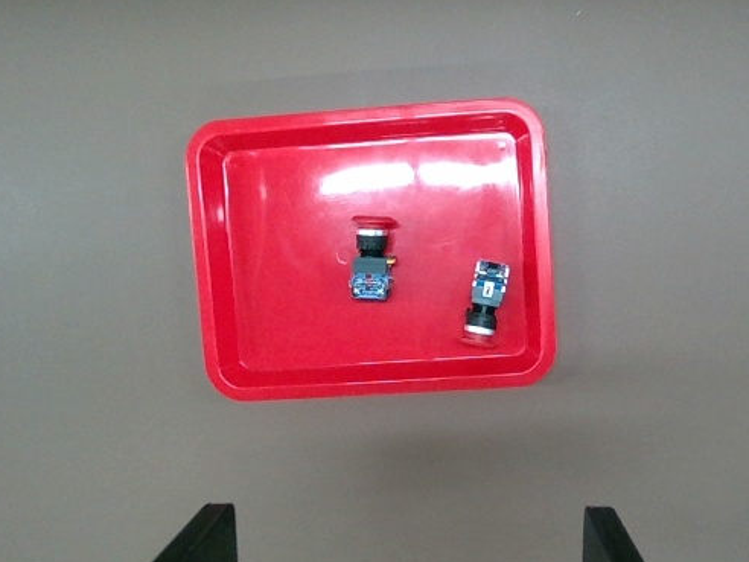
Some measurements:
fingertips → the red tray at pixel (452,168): 17 inches
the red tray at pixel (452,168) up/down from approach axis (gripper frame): up: 6 inches
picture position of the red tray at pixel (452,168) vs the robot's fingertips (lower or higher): higher
